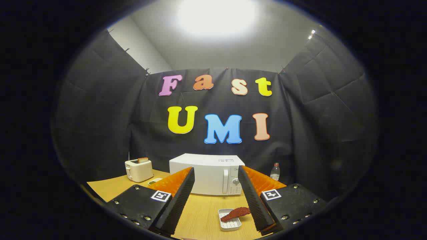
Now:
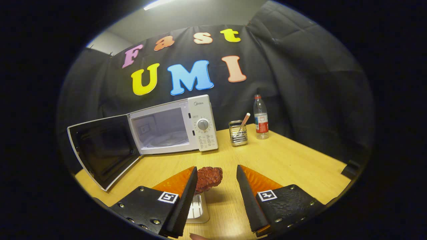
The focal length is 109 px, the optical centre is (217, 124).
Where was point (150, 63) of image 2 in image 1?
[188, 103]
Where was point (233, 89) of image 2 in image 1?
[257, 145]
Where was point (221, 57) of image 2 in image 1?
[253, 113]
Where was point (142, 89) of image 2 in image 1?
[177, 128]
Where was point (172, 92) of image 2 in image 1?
[205, 141]
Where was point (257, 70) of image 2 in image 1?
[280, 130]
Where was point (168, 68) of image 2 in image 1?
[206, 117]
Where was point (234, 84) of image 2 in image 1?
[258, 141]
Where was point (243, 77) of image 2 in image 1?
[267, 136]
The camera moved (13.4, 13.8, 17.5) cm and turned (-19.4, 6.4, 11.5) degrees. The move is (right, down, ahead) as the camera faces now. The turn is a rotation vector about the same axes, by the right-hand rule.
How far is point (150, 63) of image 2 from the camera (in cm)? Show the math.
Same point in image 1: (188, 103)
Lens distortion: too large to triangulate
Depth by eye ≈ 68.9 cm
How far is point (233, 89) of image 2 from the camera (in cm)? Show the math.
Same point in image 1: (257, 145)
Lens distortion: too large to triangulate
Depth by eye ≈ 76.7 cm
